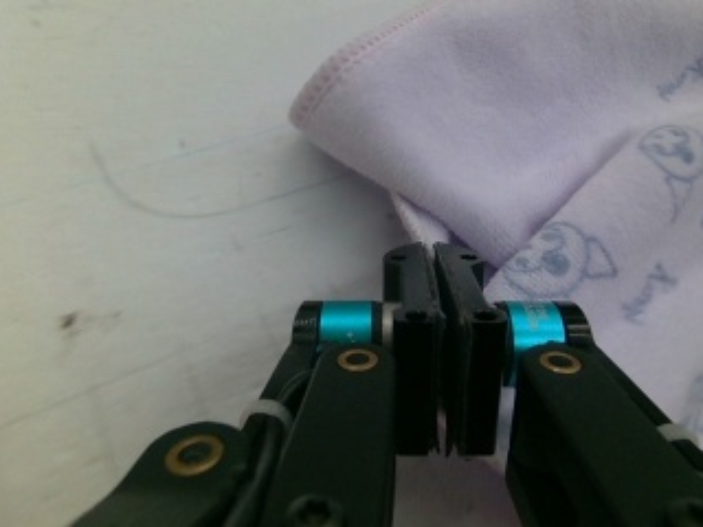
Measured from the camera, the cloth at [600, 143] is 0.158 m away.
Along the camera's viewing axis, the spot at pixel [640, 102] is 0.171 m out.
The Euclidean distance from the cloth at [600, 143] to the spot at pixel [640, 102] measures 0.033 m.
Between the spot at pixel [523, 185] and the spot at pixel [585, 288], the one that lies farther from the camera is the spot at pixel [523, 185].
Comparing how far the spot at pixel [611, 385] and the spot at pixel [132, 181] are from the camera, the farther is the spot at pixel [132, 181].
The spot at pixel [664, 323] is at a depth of 0.115 m.
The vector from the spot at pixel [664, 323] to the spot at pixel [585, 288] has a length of 0.024 m.
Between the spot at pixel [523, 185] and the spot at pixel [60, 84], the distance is 0.144 m.
